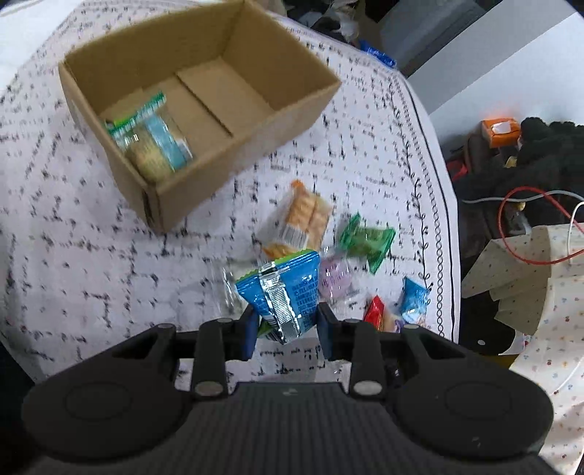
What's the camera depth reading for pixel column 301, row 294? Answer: 131 mm.
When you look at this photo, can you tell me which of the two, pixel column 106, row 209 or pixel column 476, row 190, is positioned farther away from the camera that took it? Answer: Pixel column 476, row 190.
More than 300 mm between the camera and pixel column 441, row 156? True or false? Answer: True.
